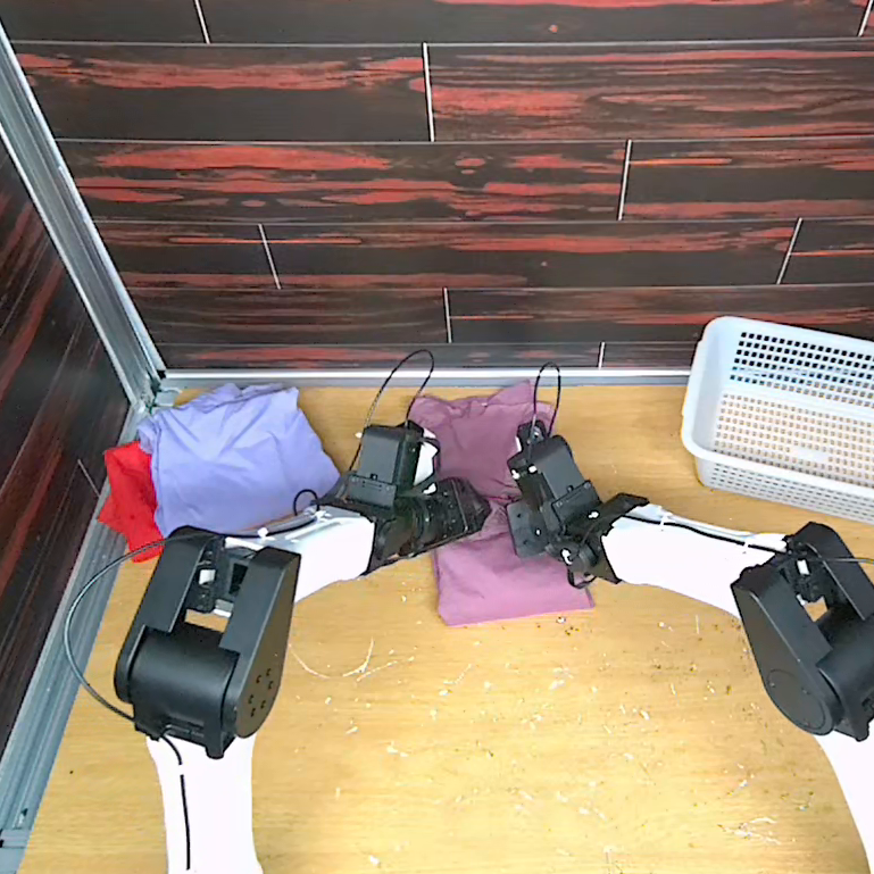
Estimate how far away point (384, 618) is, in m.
0.989
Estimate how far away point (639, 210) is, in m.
1.033
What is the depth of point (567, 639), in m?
0.969
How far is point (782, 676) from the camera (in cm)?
59.3
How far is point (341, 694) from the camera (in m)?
0.929
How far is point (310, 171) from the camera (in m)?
0.986
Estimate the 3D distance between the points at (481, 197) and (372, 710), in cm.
61.4
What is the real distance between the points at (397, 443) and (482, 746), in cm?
34.0
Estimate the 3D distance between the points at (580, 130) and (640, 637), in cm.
58.4
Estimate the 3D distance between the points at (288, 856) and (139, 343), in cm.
74.4
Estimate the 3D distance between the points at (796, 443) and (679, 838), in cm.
55.2
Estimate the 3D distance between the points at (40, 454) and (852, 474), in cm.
102.6
